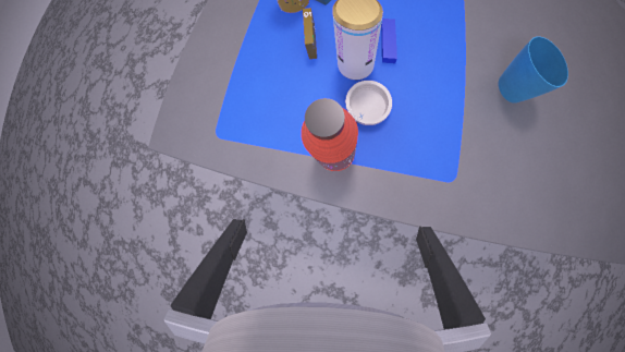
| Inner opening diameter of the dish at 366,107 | 5.3 centimetres |
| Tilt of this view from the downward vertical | 9° |
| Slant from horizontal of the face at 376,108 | 0° |
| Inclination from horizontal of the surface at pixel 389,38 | 1° |
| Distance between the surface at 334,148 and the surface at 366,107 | 15.6 centimetres |
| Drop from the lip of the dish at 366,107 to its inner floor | 1.7 centimetres |
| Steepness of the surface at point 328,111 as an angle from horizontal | 0° |
